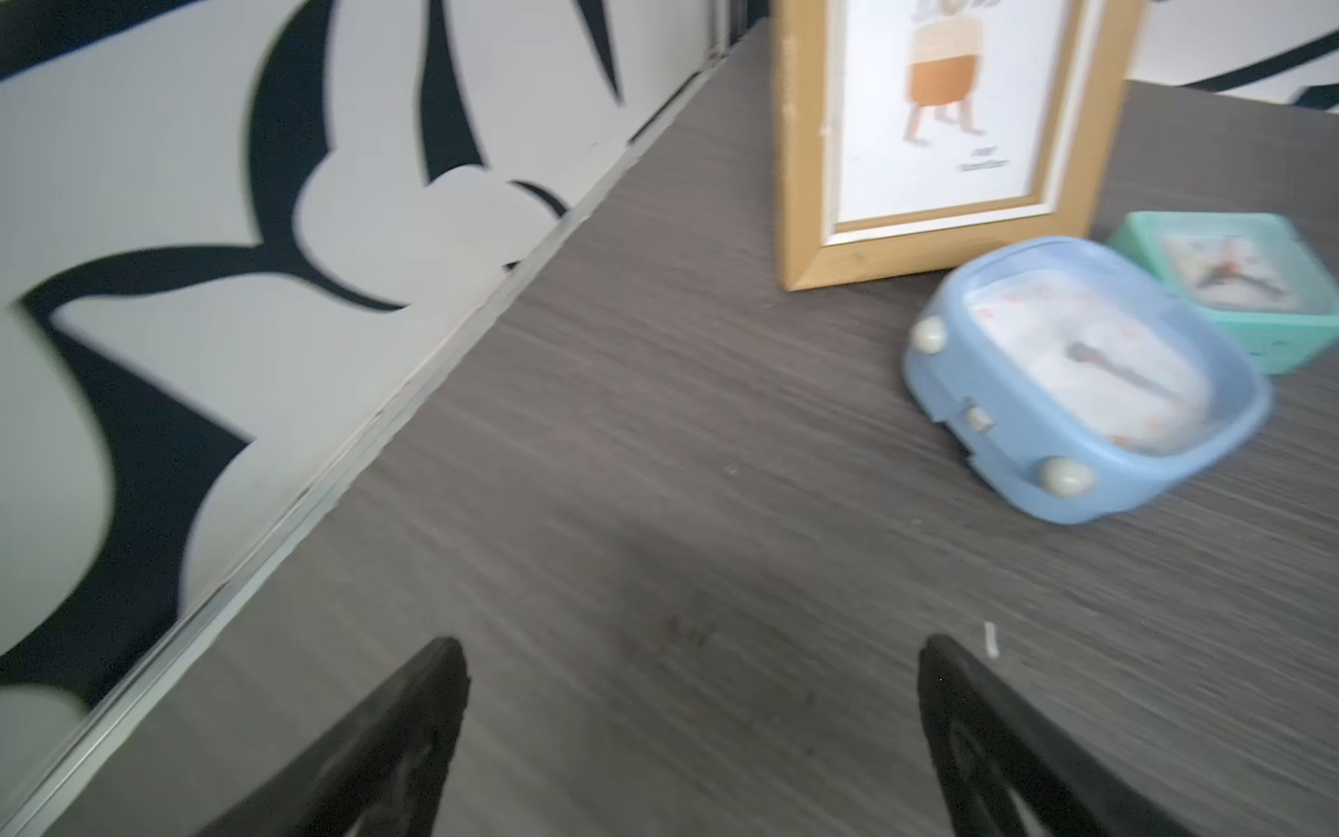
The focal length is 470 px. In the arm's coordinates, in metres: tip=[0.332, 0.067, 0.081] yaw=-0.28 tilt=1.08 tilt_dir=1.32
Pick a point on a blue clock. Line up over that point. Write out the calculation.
Blue clock: pixel (1095, 393)
Spot straight below the gripper: (695, 702)
Gap right in the picture ≈ 0.135 m
Gap up in the picture ≈ 0.076 m
Picture right, in the arm's axes = (cos(yaw), sin(yaw)) = (cos(-0.28), sin(-0.28)) = (0.961, -0.276)
Picture up, in the arm's axes = (-sin(yaw), cos(yaw)) = (0.276, 0.961)
Move = gap right × picture right + gap up × picture up = 0.135 × (0.961, -0.276) + 0.076 × (0.276, 0.961) = (0.151, 0.036) m
Target = tip + move = (0.332, 0.067) + (0.151, 0.036) = (0.483, 0.103) m
Distance to move = √(0.151² + 0.036²) = 0.155 m
Lined up before moving (within 0.02 m)? 0.155 ≥ 0.02, so no
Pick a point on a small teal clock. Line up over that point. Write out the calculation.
Small teal clock: pixel (1238, 263)
Spot straight below the gripper: (695, 702)
Gap right in the picture ≈ 0.227 m
Gap up in the picture ≈ 0.137 m
Picture right, in the arm's axes = (cos(yaw), sin(yaw)) = (cos(-0.28), sin(-0.28)) = (0.961, -0.276)
Picture up, in the arm's axes = (-sin(yaw), cos(yaw)) = (0.276, 0.961)
Move = gap right × picture right + gap up × picture up = 0.227 × (0.961, -0.276) + 0.137 × (0.276, 0.961) = (0.256, 0.069) m
Target = tip + move = (0.332, 0.067) + (0.256, 0.069) = (0.588, 0.136) m
Distance to move = √(0.256² + 0.069²) = 0.265 m
Lined up before moving (within 0.02 m)? 0.265 ≥ 0.02, so no
